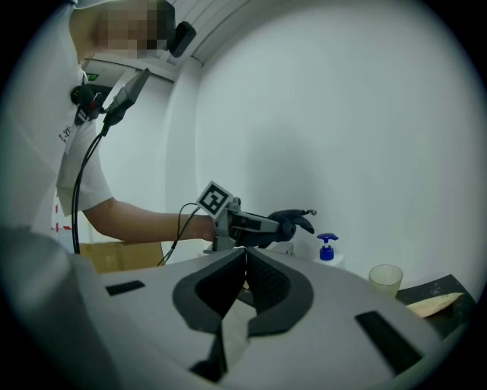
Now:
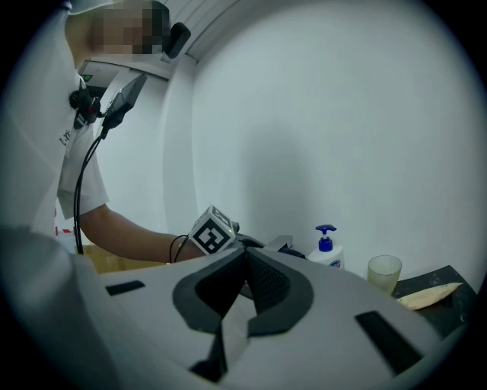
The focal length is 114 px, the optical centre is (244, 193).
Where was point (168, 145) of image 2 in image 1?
[171, 146]
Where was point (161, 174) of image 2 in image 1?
[163, 175]
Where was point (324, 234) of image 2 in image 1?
[326, 243]
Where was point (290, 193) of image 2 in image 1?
[292, 199]
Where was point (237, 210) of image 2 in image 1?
hidden
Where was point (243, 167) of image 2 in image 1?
[246, 172]
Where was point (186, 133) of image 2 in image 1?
[190, 135]
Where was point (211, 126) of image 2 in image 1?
[214, 129]
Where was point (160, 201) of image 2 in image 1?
[162, 202]
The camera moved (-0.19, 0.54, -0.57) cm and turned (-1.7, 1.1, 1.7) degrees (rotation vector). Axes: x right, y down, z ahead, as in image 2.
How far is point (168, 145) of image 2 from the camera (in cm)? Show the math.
Match in image 1: (171, 146)
Lens distortion: too large to triangulate
Estimated depth ≈ 64.3 cm
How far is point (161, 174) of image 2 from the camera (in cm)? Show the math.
Match in image 1: (163, 175)
Lens distortion: too large to triangulate
Estimated depth ≈ 60.3 cm
